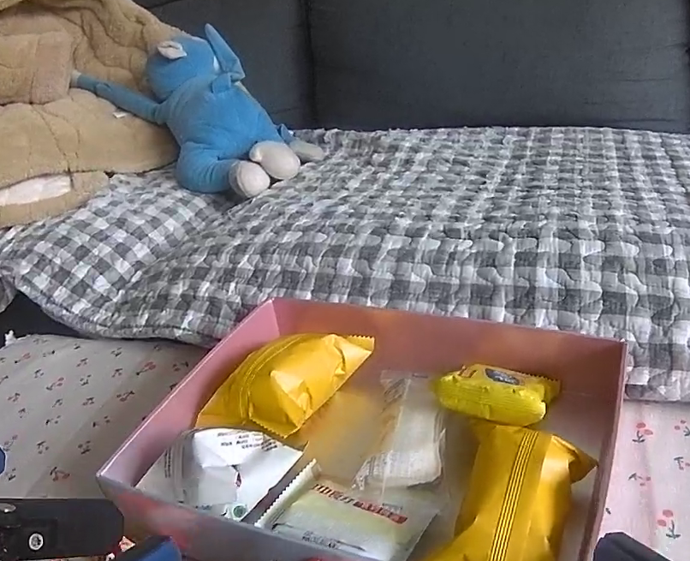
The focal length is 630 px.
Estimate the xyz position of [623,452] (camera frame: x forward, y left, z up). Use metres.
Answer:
(0.336, -0.162, -0.096)

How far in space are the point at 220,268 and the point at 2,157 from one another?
0.42 meters

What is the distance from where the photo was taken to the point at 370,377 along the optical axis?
0.42m

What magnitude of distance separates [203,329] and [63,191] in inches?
16.19

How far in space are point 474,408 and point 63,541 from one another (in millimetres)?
220

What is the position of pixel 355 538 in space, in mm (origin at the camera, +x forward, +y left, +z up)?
(282, -4, -120)

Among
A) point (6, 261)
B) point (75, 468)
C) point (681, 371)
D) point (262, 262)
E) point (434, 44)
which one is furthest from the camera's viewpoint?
point (434, 44)

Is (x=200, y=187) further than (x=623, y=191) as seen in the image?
Yes

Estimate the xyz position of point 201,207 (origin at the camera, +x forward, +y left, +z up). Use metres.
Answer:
(0.748, 0.170, 0.090)

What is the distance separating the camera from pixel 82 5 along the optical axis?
930 millimetres

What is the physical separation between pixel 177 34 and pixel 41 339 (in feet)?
1.94

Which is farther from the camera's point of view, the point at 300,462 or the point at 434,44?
the point at 434,44

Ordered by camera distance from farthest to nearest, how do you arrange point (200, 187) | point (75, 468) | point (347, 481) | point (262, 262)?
1. point (200, 187)
2. point (262, 262)
3. point (75, 468)
4. point (347, 481)

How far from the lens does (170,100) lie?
84.9 centimetres

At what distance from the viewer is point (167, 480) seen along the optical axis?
1.012 feet

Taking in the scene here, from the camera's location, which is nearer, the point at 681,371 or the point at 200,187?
the point at 681,371

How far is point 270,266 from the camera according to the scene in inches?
20.34

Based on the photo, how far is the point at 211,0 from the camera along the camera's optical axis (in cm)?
100.5

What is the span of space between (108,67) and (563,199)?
803mm

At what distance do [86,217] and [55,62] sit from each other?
1.149ft

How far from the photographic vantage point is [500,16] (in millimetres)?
818

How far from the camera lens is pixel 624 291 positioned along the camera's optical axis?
395mm

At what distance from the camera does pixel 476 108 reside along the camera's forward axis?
84.5cm
